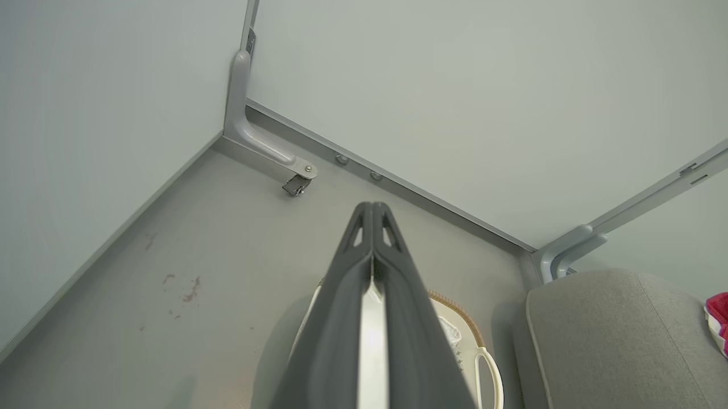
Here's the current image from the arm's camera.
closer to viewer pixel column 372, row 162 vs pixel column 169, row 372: Pixel column 169, row 372
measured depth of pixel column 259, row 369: 415 mm
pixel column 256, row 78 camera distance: 611 mm
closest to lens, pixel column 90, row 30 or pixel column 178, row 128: Pixel column 90, row 30
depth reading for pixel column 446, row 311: 477 mm
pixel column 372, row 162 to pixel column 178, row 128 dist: 431 mm
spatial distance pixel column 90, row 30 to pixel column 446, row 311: 554 mm
